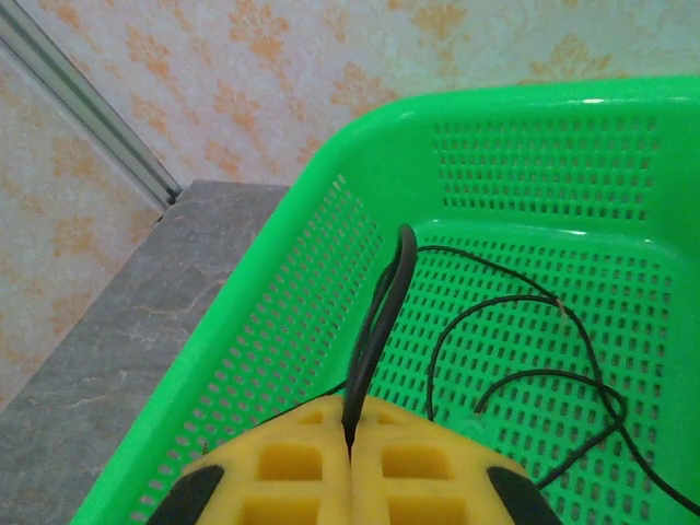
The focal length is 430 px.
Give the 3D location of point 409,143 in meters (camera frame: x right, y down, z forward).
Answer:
(0.039, -0.081, 0.302)

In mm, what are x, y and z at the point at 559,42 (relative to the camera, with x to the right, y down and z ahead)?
(113, -120, 234)

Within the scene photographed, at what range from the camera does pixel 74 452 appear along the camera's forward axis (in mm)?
344

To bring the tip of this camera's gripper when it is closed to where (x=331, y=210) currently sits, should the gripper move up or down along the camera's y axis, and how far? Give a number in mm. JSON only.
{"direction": "up", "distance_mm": 68}

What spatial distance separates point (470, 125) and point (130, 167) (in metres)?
0.444

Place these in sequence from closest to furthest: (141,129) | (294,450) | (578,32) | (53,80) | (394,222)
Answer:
(294,450) < (578,32) < (394,222) < (53,80) < (141,129)

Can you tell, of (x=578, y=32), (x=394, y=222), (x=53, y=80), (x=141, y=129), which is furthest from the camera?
(x=141, y=129)

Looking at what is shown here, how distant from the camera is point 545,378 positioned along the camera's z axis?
0.243 meters

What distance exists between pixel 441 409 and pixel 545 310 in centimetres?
9.0

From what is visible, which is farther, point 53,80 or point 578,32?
point 53,80

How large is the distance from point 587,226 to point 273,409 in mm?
234

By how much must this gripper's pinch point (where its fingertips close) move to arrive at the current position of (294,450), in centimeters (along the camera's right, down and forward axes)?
(-1.0, -0.3, -2.2)

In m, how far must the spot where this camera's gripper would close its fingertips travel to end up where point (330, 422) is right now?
0.016

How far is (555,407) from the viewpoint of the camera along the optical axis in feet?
0.754

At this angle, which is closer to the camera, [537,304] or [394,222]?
[537,304]

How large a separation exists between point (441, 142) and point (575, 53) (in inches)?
3.71

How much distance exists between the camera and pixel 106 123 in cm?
49.8

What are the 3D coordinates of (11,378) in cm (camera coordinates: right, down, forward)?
(-38.7, 13.5, 47.8)

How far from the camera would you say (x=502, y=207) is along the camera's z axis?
0.312 m

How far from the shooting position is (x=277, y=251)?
0.258 meters

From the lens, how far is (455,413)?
0.247 metres

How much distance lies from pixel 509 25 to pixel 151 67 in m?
0.334

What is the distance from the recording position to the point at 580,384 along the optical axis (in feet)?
0.762

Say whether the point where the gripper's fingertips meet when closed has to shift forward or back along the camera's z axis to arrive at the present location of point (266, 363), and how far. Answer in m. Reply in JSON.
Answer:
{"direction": "forward", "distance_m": 0.159}

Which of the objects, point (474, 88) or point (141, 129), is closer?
point (474, 88)

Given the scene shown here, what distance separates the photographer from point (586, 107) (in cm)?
23.8

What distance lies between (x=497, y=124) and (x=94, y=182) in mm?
482
